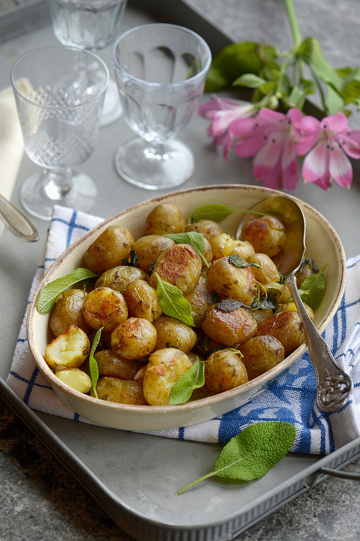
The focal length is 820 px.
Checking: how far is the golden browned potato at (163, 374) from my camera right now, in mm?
about 532mm
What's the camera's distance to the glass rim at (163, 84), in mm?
about 718mm
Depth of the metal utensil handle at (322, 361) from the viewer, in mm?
about 556mm
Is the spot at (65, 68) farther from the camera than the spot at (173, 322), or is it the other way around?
the spot at (65, 68)
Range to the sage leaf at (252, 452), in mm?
about 554mm
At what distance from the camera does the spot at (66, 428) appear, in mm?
about 573mm
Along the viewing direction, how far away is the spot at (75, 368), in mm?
about 553mm
